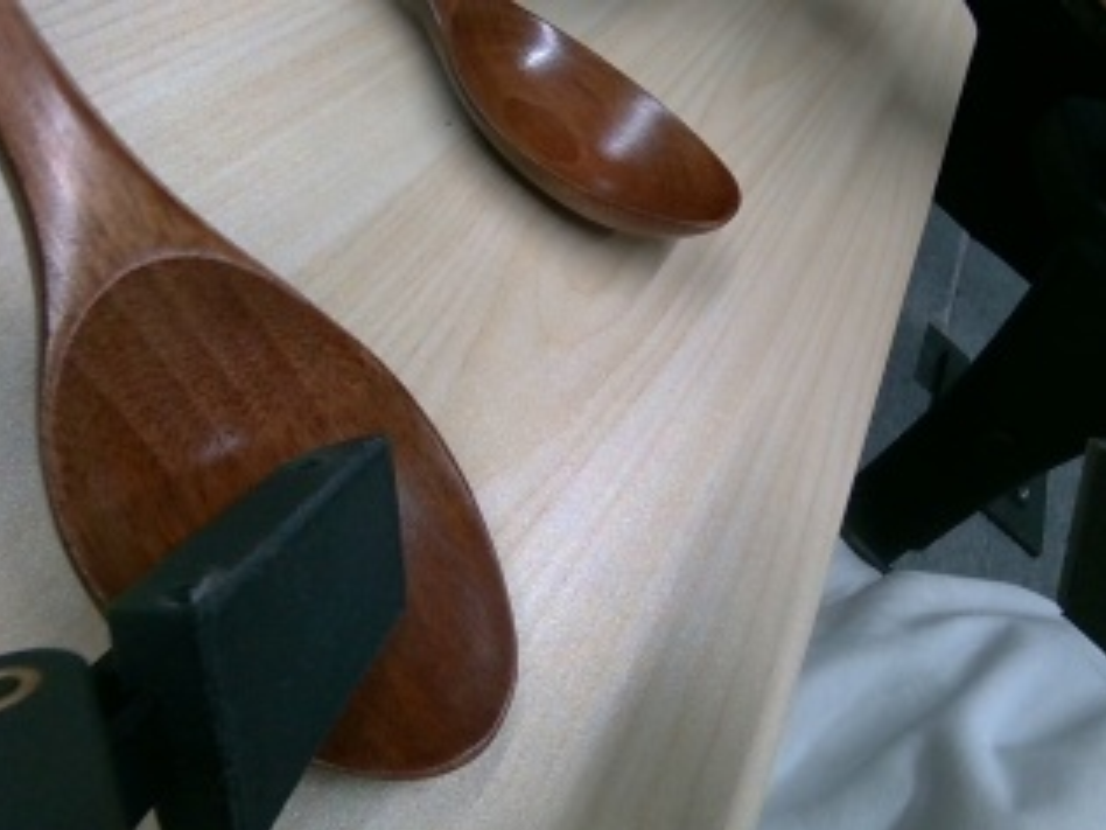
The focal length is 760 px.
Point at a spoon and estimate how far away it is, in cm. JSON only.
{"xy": [208, 376], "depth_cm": 7.7}
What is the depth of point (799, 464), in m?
0.157
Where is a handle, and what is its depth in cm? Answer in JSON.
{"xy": [106, 215], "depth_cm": 7.2}
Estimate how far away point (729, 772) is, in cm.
11.8
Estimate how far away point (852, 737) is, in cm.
20.9
